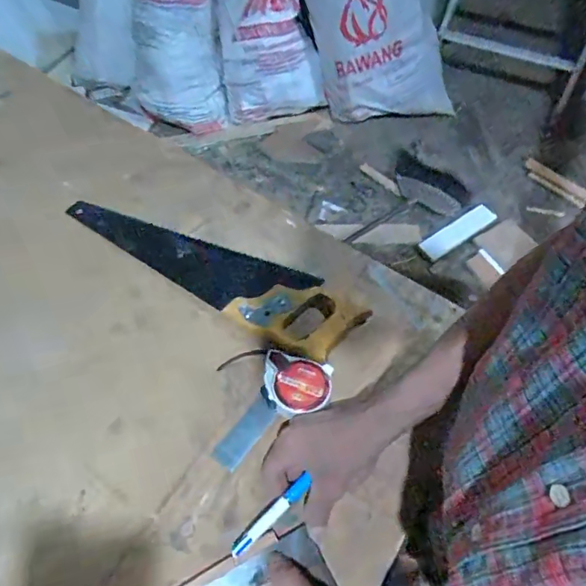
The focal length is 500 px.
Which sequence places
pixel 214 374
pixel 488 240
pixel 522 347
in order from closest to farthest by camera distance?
pixel 522 347 → pixel 214 374 → pixel 488 240

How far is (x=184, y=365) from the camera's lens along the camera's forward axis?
22.21 inches

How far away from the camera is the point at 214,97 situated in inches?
72.25

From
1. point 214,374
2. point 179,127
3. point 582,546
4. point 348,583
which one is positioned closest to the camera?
point 582,546

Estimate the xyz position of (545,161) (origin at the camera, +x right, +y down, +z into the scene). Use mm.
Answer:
(931, -487, 1842)

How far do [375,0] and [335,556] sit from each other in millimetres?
1606

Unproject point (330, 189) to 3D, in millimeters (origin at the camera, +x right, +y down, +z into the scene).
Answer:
(133, -366, 1764)

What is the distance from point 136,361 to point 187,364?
59 millimetres

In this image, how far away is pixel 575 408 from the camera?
0.248 meters

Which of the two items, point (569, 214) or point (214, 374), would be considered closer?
point (214, 374)

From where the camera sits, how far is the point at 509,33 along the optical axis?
2.155m

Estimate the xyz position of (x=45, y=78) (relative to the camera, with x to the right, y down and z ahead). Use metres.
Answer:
(-0.392, -0.340, 0.790)

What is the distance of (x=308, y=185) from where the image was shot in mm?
1772

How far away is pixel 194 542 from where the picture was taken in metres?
0.471

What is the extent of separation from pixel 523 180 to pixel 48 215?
1688 mm

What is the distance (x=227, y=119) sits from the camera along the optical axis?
1.863 meters

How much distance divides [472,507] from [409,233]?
1.414 metres

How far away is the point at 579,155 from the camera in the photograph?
182.5 cm

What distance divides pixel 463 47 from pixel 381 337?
1641mm

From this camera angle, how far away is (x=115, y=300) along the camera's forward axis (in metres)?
0.597

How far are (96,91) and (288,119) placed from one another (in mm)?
798

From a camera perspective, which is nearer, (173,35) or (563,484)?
(563,484)

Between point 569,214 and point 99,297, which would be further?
point 569,214
